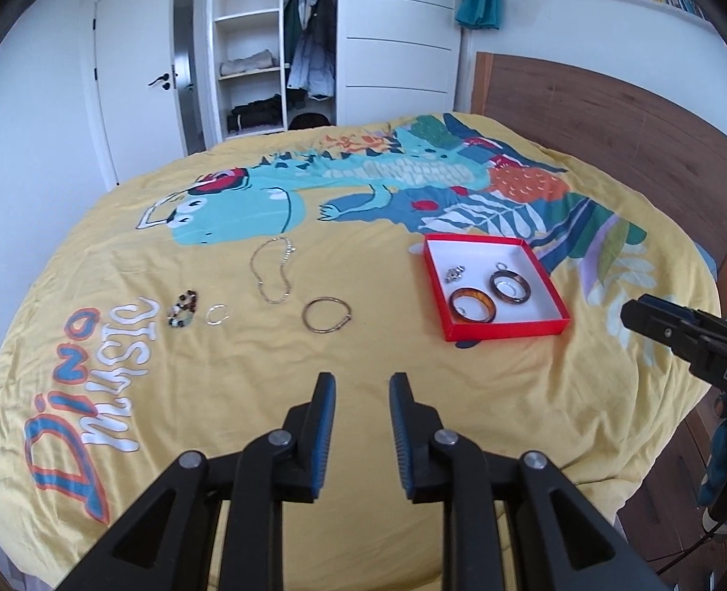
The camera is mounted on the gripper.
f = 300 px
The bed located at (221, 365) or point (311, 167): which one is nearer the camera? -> That's the bed located at (221, 365).
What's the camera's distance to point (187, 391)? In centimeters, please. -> About 31.2 centimeters.
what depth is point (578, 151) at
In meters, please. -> Around 0.821 meters.
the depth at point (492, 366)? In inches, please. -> Close to 14.0 inches.
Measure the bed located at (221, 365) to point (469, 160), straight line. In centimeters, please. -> ~91.1 centimeters
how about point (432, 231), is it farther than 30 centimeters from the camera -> Yes.
